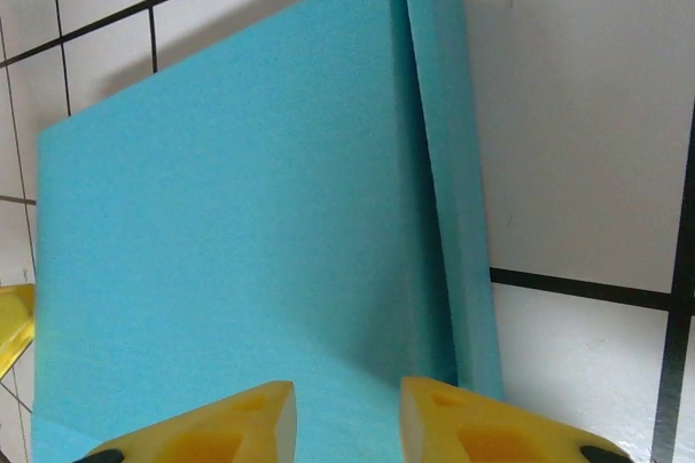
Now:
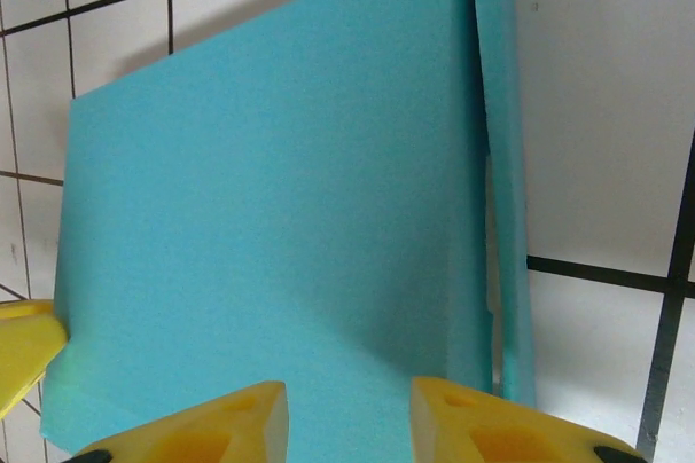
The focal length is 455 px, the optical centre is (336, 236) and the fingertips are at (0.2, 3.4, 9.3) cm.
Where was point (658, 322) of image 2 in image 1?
[664, 342]
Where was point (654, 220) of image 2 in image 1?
[651, 232]
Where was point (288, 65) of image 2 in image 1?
[257, 87]
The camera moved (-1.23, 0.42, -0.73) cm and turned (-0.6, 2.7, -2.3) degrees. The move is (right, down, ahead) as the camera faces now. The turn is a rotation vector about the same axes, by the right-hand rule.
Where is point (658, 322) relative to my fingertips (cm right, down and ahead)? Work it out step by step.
Same point in image 1: (664, 342)
Lens distortion: small
Corrected for the turn = (664, 342) rotated by (0.6, -2.7, 2.3) degrees = (628, 346)
Parallax in x = 628 - 658 = -30 px
Pixels from centre = 628 - 336 = 292 px
Depth = (focal length * move right - pixels from centre * move ahead) / parallax = (455 * (-1.23) - 292 * (-0.73)) / (-30) = (-559.65 - (-213.16)) / (-30) = -346.49 / (-30) = 11.5 cm
Right of the camera = (x - centre x) * depth / focal length = (658 - 336) * 11.5 / 455 = 8.1 cm
Down from the camera = (y - centre y) * depth / focal length = (322 - 236) * 11.5 / 455 = 2.2 cm
Offset = (right, down, depth) - fingertips = (8.1, 2.2, 11.5) - (0.2, 3.4, 9.3) = (7.9, -1.2, 2.2) cm
Would closing now pinch that exact spot? no
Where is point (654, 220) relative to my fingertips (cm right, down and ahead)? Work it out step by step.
Same point in image 1: (651, 232)
Lens distortion: small
Corrected for the turn = (651, 232) rotated by (0.6, -2.7, 2.3) degrees = (620, 239)
Parallax in x = 620 - 654 = -34 px
Pixels from centre = 620 - 336 = 284 px
Depth = (focal length * move right - pixels from centre * move ahead) / parallax = (455 * (-1.23) - 284 * (-0.73)) / (-34) = (-559.65 - (-207.32)) / (-34) = -352.33 / (-34) = 10.4 cm
Right of the camera = (x - centre x) * depth / focal length = (654 - 336) * 10.4 / 455 = 7.3 cm
Down from the camera = (y - centre y) * depth / focal length = (220 - 236) * 10.4 / 455 = -0.4 cm
Offset = (right, down, depth) - fingertips = (7.3, -0.4, 10.4) - (0.2, 3.4, 9.3) = (7.1, -3.8, 1.1) cm
Would closing now pinch that exact spot? no
